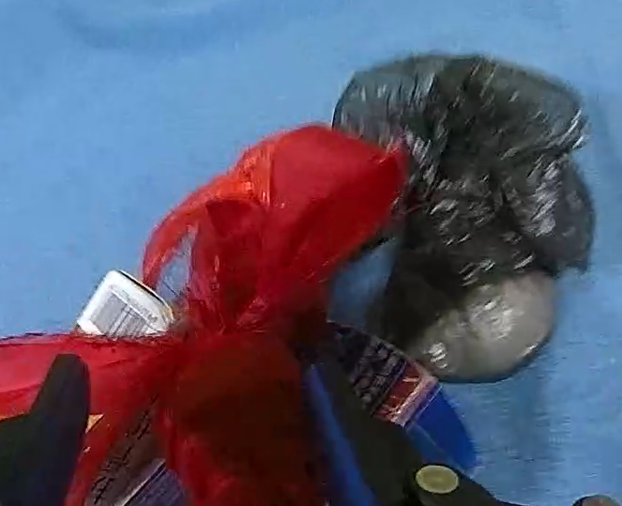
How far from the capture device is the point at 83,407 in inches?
3.95

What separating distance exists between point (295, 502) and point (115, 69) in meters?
0.360

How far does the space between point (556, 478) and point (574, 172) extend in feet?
0.302

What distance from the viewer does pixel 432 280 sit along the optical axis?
175mm

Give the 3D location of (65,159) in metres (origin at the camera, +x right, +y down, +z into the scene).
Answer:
(-0.158, -0.060, 0.346)

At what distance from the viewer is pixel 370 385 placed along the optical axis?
0.148m

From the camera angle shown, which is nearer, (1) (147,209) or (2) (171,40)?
(1) (147,209)

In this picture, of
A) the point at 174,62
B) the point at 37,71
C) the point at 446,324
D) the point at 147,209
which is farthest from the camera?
the point at 37,71

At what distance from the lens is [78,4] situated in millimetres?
417

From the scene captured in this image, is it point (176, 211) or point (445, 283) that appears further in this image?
point (176, 211)

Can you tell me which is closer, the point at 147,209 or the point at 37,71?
the point at 147,209

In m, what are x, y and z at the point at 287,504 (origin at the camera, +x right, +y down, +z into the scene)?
(-0.003, 0.053, 0.115)

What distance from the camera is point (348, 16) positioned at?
1.114ft

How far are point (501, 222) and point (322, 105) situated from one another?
0.502ft

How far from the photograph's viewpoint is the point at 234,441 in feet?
0.377

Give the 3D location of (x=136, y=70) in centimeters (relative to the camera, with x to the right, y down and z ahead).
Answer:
(-12.2, -13.1, 38.5)

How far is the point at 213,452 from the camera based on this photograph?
4.48 inches

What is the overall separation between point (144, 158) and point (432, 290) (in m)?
0.206

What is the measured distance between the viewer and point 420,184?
7.37 inches

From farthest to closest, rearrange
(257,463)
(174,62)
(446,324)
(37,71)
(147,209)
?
(37,71), (174,62), (147,209), (446,324), (257,463)

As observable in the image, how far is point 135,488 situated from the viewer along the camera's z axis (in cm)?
14.1

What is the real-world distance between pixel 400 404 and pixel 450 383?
3.8 cm

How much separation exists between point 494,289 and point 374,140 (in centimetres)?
6.7
